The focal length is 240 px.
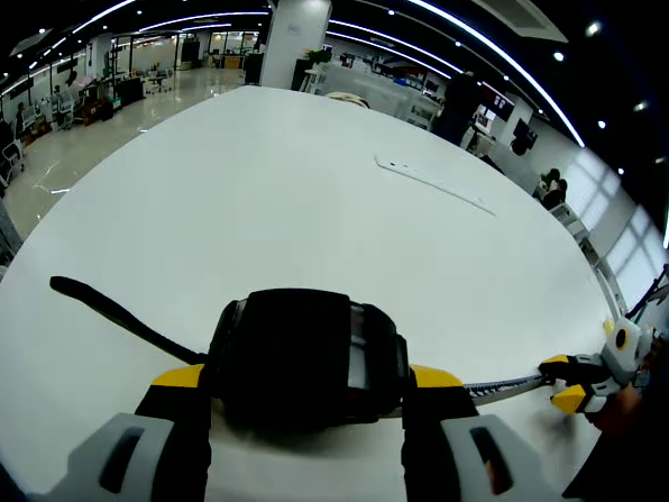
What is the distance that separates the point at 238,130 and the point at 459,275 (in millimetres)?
407

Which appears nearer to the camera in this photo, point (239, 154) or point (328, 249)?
point (328, 249)

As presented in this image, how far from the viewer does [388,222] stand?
0.879 feet

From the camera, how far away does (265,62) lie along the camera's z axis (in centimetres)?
360.8

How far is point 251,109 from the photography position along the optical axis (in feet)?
1.533

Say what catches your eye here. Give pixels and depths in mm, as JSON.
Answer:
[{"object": "case", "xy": [306, 354], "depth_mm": 66}]

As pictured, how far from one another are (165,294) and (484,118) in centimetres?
408.2

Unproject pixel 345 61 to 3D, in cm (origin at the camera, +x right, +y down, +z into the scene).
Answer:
(33.0, -433.9, 411.2)

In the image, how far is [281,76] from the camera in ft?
12.695

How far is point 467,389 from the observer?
140 mm

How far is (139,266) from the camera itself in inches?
5.48

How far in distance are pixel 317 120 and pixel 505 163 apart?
1642 mm

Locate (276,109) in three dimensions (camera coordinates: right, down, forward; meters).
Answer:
(-0.138, -0.356, 0.502)

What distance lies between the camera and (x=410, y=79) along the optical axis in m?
4.365

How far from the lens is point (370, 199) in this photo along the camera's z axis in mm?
293

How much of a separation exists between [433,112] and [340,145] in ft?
9.790

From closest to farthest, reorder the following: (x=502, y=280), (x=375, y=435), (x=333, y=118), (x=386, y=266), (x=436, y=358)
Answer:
(x=375, y=435) → (x=436, y=358) → (x=386, y=266) → (x=502, y=280) → (x=333, y=118)

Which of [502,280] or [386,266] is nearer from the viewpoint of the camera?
[386,266]
